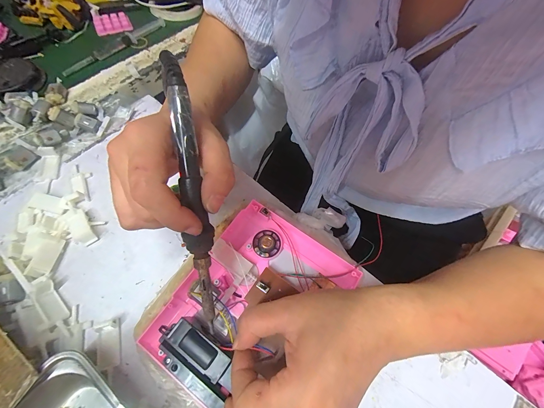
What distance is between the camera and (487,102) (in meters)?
0.162

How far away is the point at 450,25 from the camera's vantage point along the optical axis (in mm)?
151

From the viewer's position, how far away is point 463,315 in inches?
6.81

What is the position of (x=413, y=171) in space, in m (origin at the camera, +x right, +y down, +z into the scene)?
(0.128, -0.029, 0.222)

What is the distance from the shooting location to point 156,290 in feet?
0.857

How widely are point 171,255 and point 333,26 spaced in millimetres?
271

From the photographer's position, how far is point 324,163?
0.280 metres

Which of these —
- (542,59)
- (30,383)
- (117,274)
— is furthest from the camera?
(117,274)

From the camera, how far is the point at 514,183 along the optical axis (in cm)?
19.8

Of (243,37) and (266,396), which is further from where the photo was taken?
(243,37)

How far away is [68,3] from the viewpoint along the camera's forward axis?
418 mm

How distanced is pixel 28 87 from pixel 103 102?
0.113 metres

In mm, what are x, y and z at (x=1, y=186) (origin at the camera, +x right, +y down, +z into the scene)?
(-323, -21, 293)

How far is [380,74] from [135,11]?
0.515m

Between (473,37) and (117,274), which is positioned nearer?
(473,37)

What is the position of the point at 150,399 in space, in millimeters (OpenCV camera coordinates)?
(-108, 174, 219)

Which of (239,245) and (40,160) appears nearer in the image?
(239,245)

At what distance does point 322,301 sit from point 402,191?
0.147 m

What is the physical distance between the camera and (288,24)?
8.64 inches

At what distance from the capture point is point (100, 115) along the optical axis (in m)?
0.344

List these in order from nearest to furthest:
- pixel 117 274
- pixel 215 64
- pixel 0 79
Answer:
pixel 117 274, pixel 215 64, pixel 0 79

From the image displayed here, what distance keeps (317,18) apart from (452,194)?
0.194m

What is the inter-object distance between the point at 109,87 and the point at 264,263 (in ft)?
1.144
